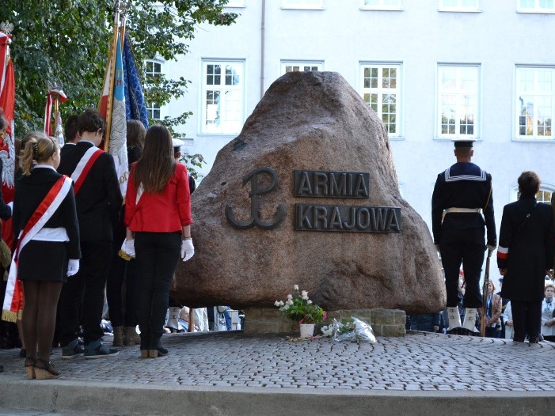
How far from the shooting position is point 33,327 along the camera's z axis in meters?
7.48

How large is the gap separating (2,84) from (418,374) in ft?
14.6

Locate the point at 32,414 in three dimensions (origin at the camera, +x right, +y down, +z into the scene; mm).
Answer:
(-1628, 1368, 6911)

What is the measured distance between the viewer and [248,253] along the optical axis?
10.3 meters

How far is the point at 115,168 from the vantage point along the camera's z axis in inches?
347

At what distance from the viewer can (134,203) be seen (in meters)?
8.73

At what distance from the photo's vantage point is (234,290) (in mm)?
10177

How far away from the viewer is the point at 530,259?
34.7ft

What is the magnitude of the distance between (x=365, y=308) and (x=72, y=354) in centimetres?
318

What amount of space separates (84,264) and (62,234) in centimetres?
117

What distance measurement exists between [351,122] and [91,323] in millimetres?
3753

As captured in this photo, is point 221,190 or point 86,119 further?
point 221,190

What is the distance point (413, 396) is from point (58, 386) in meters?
2.39

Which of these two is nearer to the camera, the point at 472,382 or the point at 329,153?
the point at 472,382

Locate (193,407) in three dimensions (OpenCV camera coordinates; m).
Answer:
(-0.55, 1.30, 6.77)

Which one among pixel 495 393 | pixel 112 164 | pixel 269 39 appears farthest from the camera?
pixel 269 39

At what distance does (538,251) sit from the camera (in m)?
10.6

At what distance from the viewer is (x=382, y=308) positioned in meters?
10.6

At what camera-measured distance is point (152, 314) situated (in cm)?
854

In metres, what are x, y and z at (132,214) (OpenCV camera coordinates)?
(-1.22, 0.06, 8.73)

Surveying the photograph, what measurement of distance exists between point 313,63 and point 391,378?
967 inches

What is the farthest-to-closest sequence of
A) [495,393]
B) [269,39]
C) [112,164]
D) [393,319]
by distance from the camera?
[269,39]
[393,319]
[112,164]
[495,393]

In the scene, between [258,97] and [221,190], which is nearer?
[221,190]
